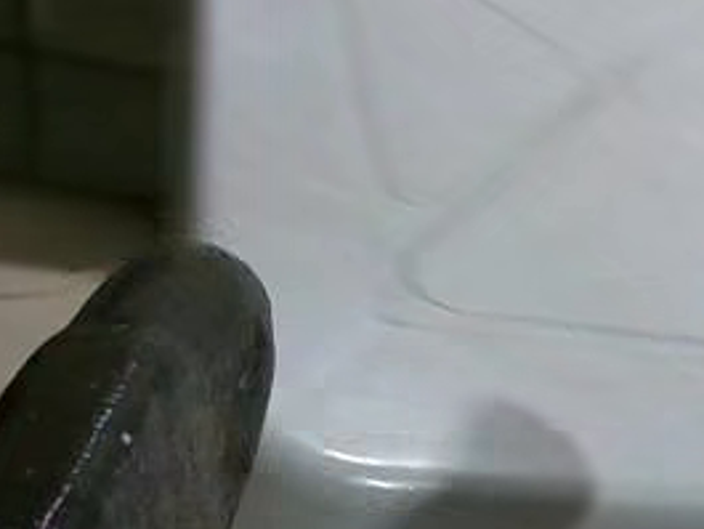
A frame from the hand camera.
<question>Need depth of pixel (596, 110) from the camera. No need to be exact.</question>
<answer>10 in.</answer>
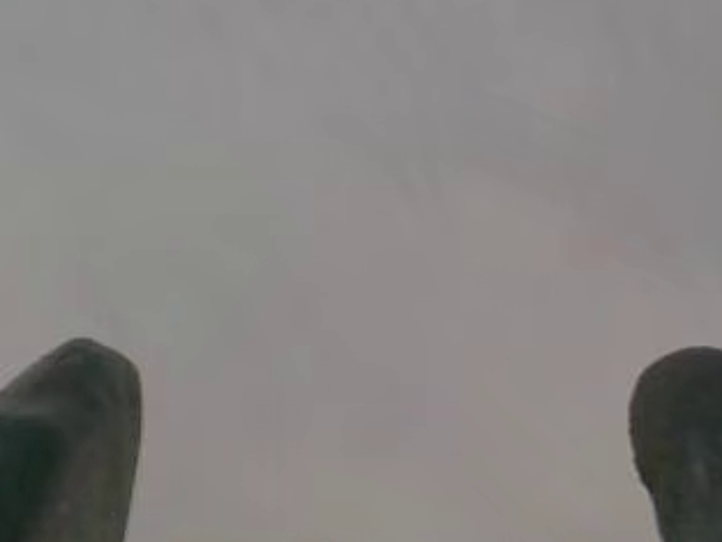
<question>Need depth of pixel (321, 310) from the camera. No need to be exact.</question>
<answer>8 in.</answer>
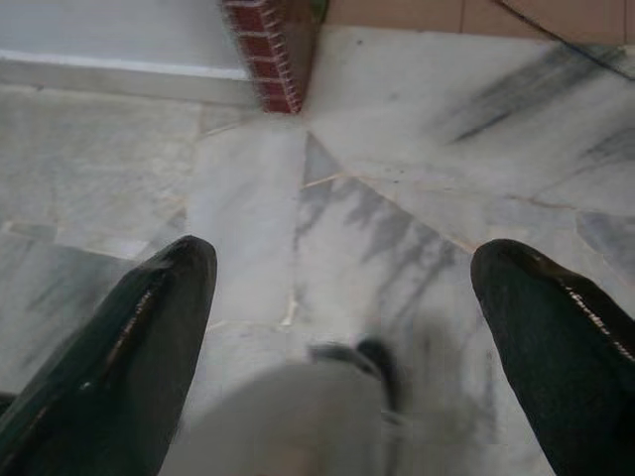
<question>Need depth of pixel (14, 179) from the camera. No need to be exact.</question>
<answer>32 in.</answer>
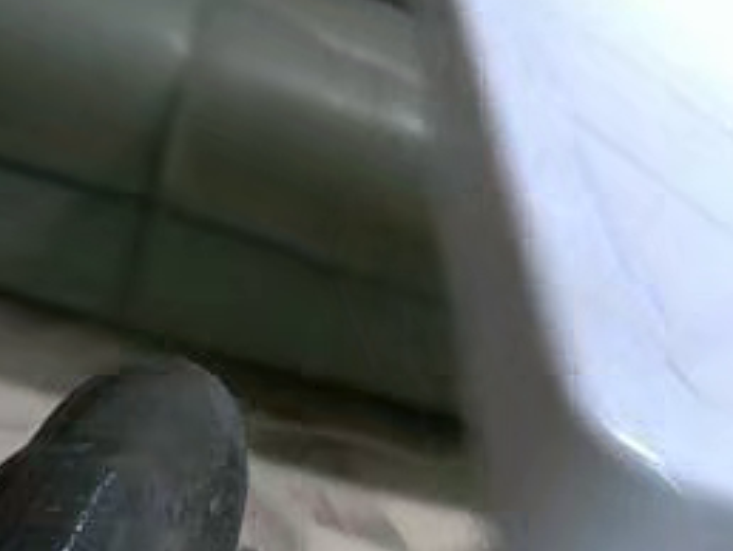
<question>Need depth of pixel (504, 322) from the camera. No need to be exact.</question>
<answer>11 in.</answer>
